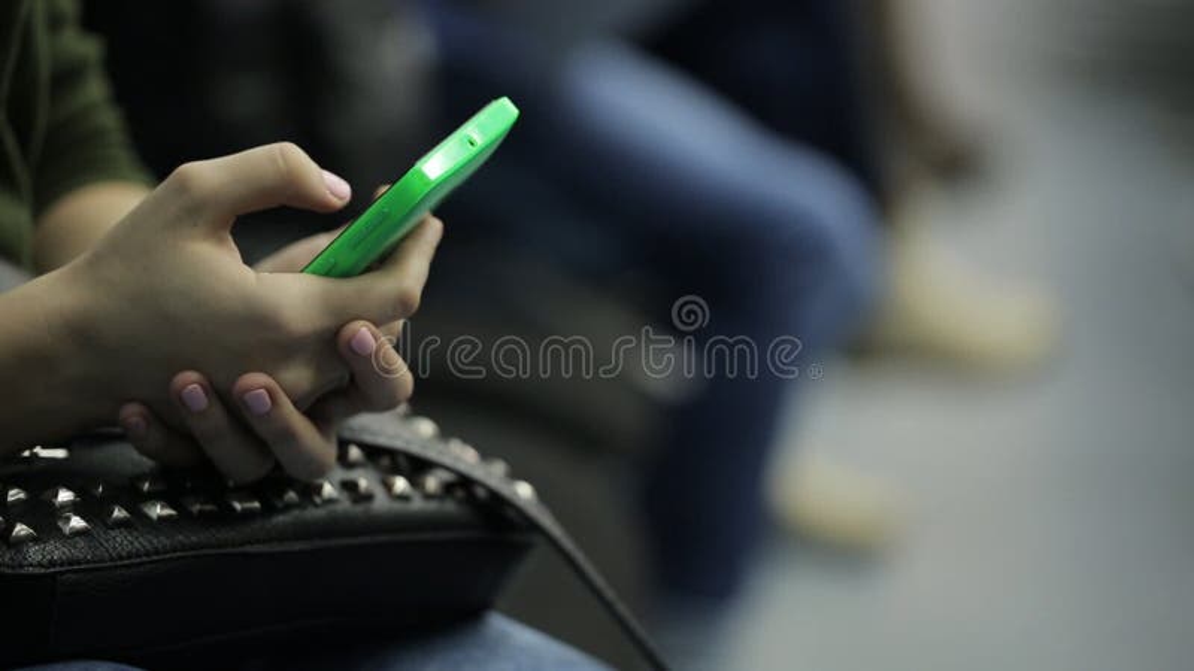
1. Give an estimate of the distance between the green smartphone near 415,194 and the beige shoe near 958,312.
Options: 149.6 cm | 258.0 cm | 444.9 cm
149.6 cm
2. Distance of the green smartphone near 415,194 from the lens?
Options: 70.4 cm | 32.1 cm
70.4 cm
3. I'd like the distance from the camera to the spot at 927,519.
Options: 920.4 cm | 307.0 cm | 531.6 cm | 177.3 cm
177.3 cm
4. Is the spot at 305,64 nearer the camera than the beige shoe near 958,312, or is it the reverse?
Options: the spot at 305,64 | the beige shoe near 958,312
the spot at 305,64
5. The spot at 303,309 — depth?
Options: 71.9 cm | 244.0 cm | 449.7 cm | 132.4 cm
71.9 cm
6. camera to the spot at 127,319 distance pls
Options: 71.7 cm | 146.0 cm
71.7 cm
